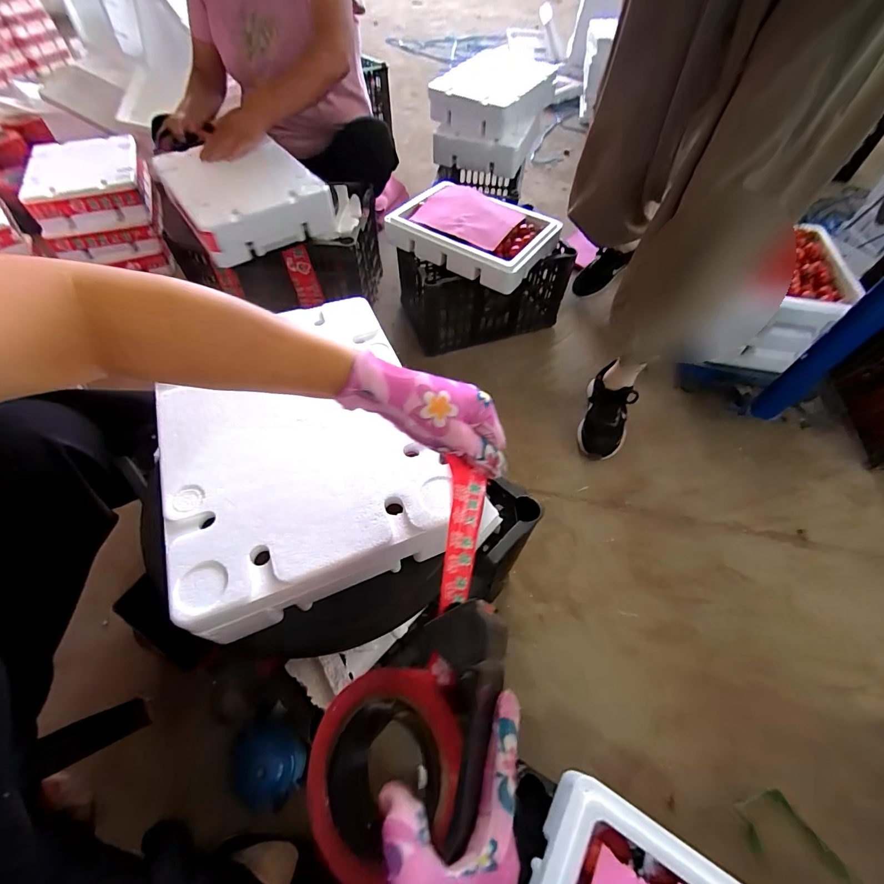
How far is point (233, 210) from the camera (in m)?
0.839
